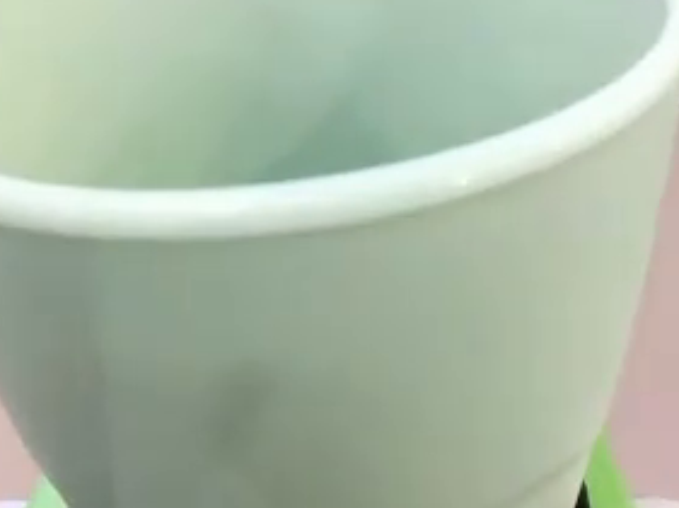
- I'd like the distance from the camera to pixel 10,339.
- ~68mm.
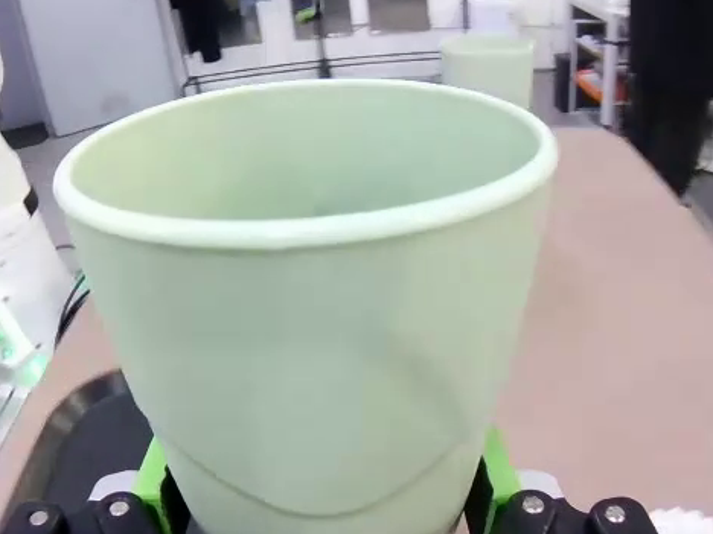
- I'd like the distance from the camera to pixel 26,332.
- ~585mm.
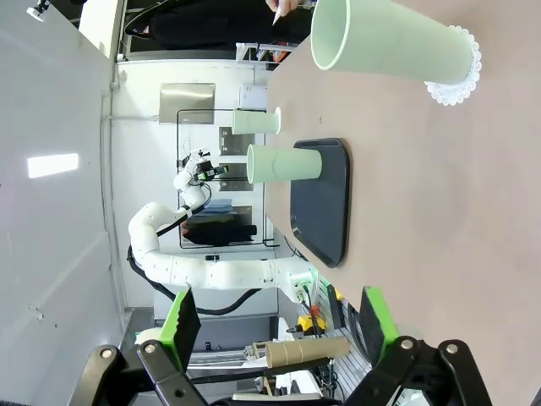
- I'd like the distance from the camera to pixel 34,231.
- ~2053mm.
